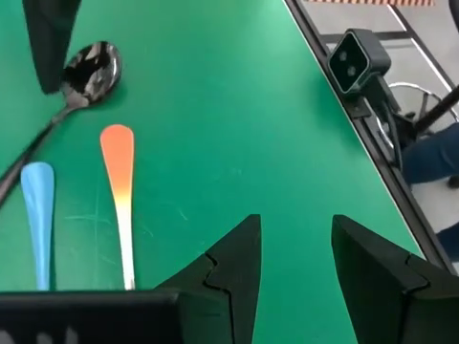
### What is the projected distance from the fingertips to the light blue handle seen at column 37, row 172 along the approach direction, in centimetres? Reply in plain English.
To be level with the light blue handle seen at column 37, row 172, the gripper must still advance 8.6 centimetres.

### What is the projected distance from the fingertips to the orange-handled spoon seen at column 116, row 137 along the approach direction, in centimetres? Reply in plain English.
To be level with the orange-handled spoon seen at column 116, row 137, the gripper must still advance 12.0 centimetres.

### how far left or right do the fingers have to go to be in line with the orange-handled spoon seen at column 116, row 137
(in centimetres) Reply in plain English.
Taken left-right from the claw, the orange-handled spoon seen at column 116, row 137 is located 12.0 centimetres left.

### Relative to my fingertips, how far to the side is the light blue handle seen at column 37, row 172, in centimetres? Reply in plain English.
To line the gripper up with the light blue handle seen at column 37, row 172, it needs to move 15.7 centimetres left.

